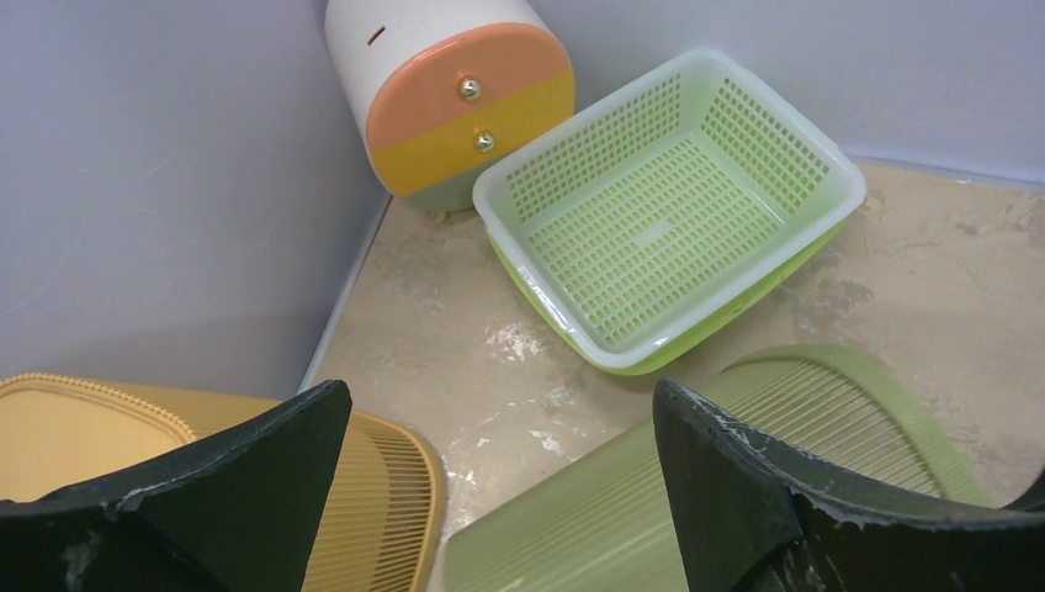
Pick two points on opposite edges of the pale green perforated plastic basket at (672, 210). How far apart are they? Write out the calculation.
Real span ~ 28.3 cm
Edges: (602, 99), (743, 311)
Span in pixels = sqrt((743 - 602)**2 + (311 - 99)**2) = 255 px
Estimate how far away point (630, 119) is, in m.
0.631
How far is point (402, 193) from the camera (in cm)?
58.8
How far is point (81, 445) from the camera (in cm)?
29.9
